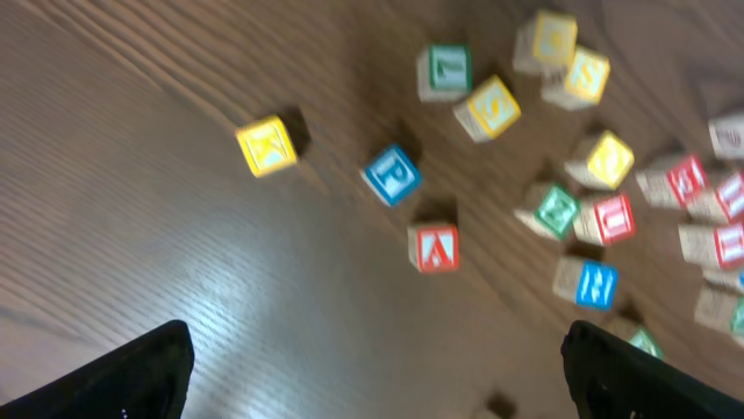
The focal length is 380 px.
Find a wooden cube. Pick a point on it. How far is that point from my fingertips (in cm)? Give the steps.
Where the fingertips would meet: pixel (371, 344), depth ≈ 9.5 cm
Wooden cube: pixel (486, 114), depth ≈ 26.3 cm
Forward = object depth - fingertip depth = 26.3 - 9.5 = 16.8 cm
Right of the fingertips ≈ 7.9 cm
Down from the fingertips ≈ -10.0 cm
Total distance = √(forward² + right² + down²) = √(16.8² + 7.9² + (-10.0)²) = 21.1 cm
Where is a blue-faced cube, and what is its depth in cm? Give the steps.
Location: (391, 175)
Opposite edges: (377, 157), (408, 194)
Apparent size = √((408 - 377)² + (194 - 157)²) = 48 px
Physical size ≈ 3.3 cm
Distance = focal length × physical size / apparent size = 380 × 3.3 / 48 = 26.1 cm
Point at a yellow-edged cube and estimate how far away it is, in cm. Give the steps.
Location: (574, 85)
Opposite edges: (557, 71), (603, 89)
Apparent size = √((603 - 557)² + (89 - 71)²) = 49 px
Physical size ≈ 3.6 cm
Distance = focal length × physical size / apparent size = 380 × 3.6 / 49 = 27.9 cm
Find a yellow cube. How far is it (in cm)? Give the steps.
Location: (264, 141)
Opposite edges: (257, 122), (276, 170)
Apparent size = √((276 - 257)² + (170 - 122)²) = 52 px
Physical size ≈ 3.3 cm
Distance = focal length × physical size / apparent size = 380 × 3.3 / 52 = 24.1 cm
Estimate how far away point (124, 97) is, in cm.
25.9
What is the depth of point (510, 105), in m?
0.26
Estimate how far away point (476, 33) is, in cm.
28.7
